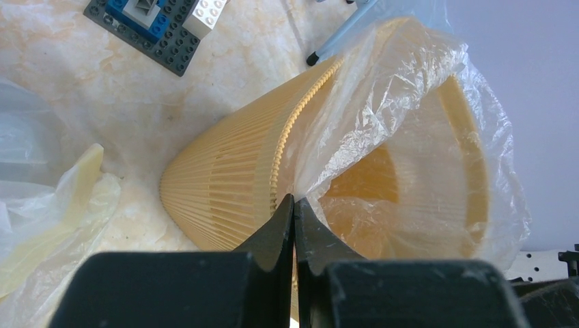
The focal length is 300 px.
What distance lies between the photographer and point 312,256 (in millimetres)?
76

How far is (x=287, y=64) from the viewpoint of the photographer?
557 mm

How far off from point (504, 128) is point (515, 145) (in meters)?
0.58

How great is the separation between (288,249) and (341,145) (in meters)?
0.09

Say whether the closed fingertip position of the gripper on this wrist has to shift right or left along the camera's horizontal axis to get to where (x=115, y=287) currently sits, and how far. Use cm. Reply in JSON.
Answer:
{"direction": "left", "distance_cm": 1.9}

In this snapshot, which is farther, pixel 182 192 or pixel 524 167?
pixel 524 167

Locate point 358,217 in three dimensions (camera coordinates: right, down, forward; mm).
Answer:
(69, 58, 317)

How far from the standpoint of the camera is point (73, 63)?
339 millimetres

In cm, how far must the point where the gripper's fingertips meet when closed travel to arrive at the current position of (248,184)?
5.0

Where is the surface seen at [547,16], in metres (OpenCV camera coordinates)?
(0.496, -0.288, 0.571)

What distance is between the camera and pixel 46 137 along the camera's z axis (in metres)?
0.21

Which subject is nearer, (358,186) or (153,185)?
(358,186)

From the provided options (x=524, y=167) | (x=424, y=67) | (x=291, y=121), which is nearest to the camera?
(x=291, y=121)

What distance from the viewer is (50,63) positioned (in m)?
0.33

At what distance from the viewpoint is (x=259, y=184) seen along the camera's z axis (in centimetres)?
17.0

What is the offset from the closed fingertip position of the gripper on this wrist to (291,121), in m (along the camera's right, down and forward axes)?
(-0.001, -0.043, 0.014)

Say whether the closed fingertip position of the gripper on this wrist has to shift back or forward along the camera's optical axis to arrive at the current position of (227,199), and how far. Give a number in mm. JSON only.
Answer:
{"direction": "forward", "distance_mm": 68}

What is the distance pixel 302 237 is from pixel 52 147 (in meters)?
0.22

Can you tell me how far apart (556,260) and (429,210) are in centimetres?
32.2

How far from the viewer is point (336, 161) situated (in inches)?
6.25

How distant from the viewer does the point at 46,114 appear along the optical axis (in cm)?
22.5

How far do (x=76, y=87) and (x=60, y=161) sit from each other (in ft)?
0.56

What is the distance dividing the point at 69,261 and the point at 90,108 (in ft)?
0.57

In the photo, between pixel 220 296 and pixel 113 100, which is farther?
pixel 113 100

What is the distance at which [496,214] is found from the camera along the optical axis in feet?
0.87

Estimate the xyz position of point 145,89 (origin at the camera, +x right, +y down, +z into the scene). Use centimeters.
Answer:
(-19.7, -9.8, 38.9)

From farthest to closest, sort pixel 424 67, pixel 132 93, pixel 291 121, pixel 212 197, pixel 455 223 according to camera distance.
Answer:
1. pixel 132 93
2. pixel 455 223
3. pixel 212 197
4. pixel 424 67
5. pixel 291 121
